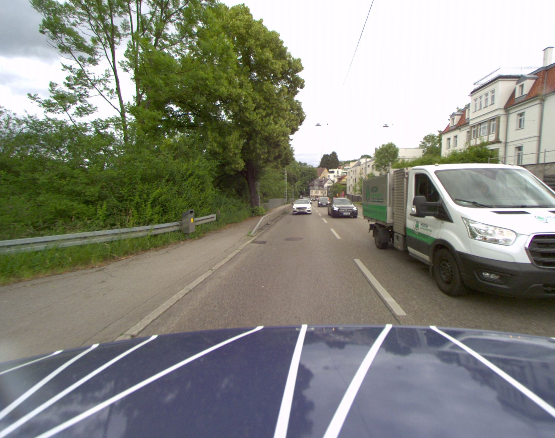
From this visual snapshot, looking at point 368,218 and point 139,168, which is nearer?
point 368,218

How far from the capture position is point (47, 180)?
27.7 ft

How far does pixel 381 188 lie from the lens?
631 centimetres

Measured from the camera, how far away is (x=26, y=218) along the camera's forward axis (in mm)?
6811

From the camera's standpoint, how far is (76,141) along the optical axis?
8.87m

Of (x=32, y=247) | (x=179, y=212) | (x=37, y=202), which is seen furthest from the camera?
(x=179, y=212)

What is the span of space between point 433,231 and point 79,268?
7.92 metres

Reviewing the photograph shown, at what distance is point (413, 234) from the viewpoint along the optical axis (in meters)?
4.54

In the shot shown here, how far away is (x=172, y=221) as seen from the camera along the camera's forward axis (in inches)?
377

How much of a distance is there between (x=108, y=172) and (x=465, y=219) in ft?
34.7

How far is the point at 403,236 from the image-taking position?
4.87 meters

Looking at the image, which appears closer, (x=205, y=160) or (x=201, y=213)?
(x=201, y=213)

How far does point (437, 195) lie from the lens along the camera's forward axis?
5.83 metres

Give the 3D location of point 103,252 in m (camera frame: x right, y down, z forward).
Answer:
(-4.54, 0.85, 7.32)

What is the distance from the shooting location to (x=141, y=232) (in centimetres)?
802

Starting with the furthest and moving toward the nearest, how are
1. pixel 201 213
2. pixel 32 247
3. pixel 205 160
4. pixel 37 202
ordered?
pixel 205 160, pixel 201 213, pixel 37 202, pixel 32 247

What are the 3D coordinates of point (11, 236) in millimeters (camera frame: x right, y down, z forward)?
(-6868, 421, 7455)

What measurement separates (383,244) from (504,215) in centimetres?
277

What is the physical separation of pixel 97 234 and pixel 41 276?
1758 mm

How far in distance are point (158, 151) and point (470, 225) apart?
10.6 m

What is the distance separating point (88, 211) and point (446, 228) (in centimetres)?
880

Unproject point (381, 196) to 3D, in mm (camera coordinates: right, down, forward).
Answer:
(2797, -603, 6373)

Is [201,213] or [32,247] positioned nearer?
[32,247]
